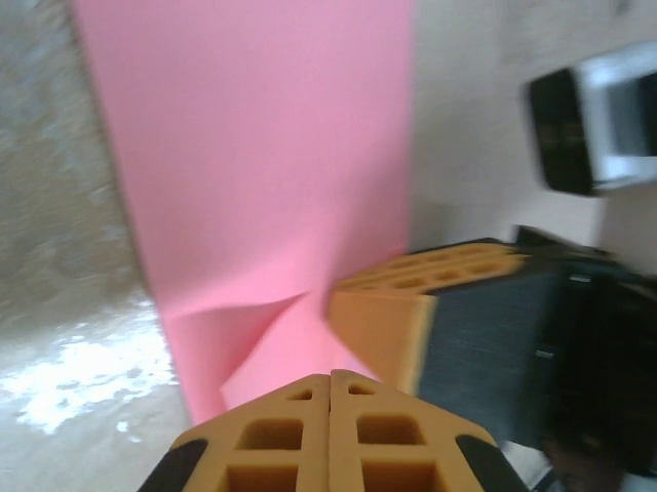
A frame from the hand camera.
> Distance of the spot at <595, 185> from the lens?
around 0.122 metres
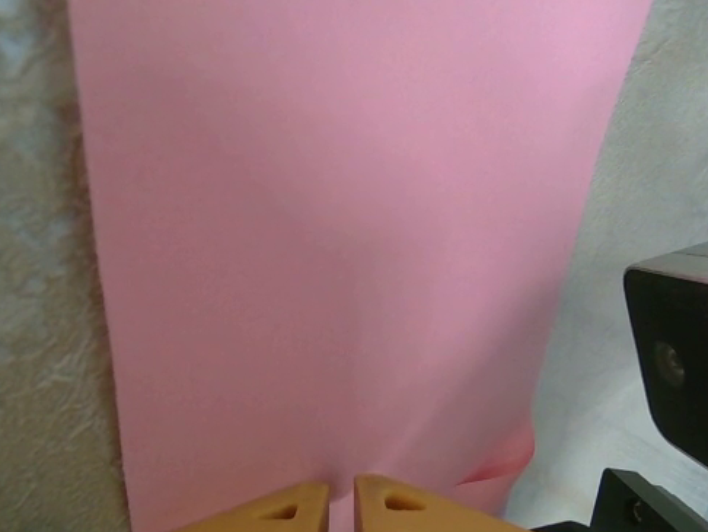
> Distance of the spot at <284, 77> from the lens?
around 0.061 metres
